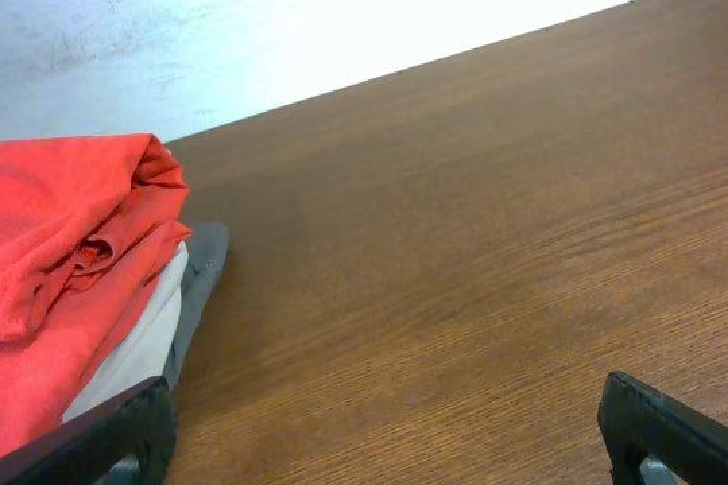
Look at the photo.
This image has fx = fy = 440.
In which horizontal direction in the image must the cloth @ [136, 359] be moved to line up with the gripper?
right
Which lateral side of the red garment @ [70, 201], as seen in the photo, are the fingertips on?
right
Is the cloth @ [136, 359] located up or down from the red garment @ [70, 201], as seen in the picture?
down
